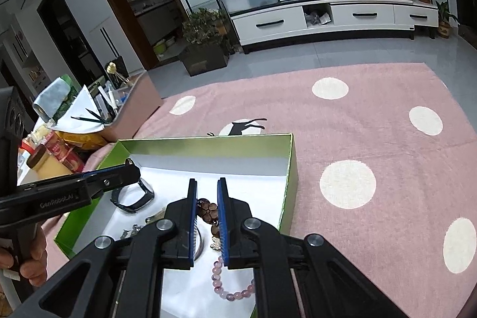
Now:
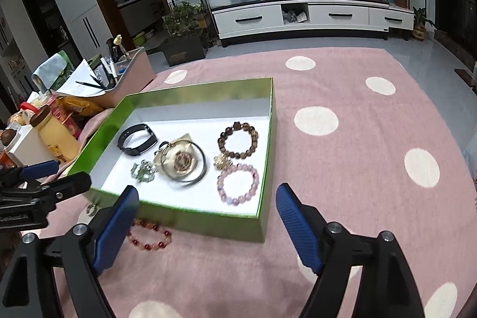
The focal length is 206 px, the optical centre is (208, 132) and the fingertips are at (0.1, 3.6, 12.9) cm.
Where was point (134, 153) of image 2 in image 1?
[129, 211]
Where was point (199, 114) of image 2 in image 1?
[204, 167]
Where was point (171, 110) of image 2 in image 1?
[172, 160]
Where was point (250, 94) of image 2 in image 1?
[264, 152]
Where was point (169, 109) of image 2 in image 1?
[170, 159]
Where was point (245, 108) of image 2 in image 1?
[257, 165]
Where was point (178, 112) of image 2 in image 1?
[179, 162]
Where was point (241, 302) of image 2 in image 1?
out of view
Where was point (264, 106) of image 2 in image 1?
[280, 166]
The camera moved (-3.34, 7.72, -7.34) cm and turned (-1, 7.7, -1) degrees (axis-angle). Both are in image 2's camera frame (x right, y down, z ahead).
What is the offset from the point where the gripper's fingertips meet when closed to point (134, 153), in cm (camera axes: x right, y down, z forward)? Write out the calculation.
In image 1: (129, 211)
Lens distortion: too large to triangulate
Depth ≈ 34.2 cm
Right of the camera ≈ -13.0 cm
Down from the camera ≈ 3.8 cm
From the fingertips = (right, down, depth) - fingertips = (-13.0, 3.8, 34.2) - (0.1, 3.6, 12.9) = (-13.1, 0.2, 21.3) cm
Between the fingers? no
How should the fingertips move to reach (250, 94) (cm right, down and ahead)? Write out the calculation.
In image 1: (264, 152)
Lens distortion: small
Without the rotation = (264, 152) rotated by (1, -7.7, 1) degrees = (235, 149)
Parallax in y = 149 - 94 = 55 px
Pixels from centre = 149 - 132 = 17 px
Depth = (focal length * move down - pixels from centre * move ahead) / parallax = (206 * 7.72 - 17 * (-7.34)) / 55 = (1590.32 - (-124.78)) / 55 = 1715.1 / 55 = 31.2 cm
Right of the camera ≈ 6.6 cm
Down from the camera ≈ -5.9 cm
From the fingertips = (right, down, depth) - fingertips = (6.6, -5.9, 31.2) - (0.1, 3.6, 12.9) = (6.5, -9.5, 18.3) cm
Between the fingers? no
